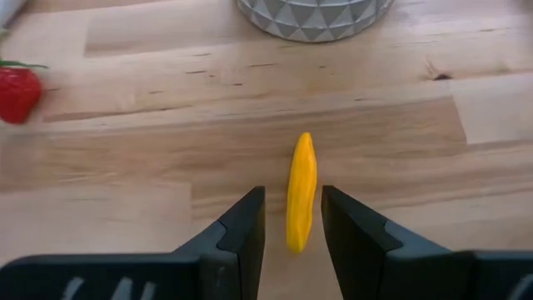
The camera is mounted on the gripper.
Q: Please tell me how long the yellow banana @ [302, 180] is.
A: 67 mm
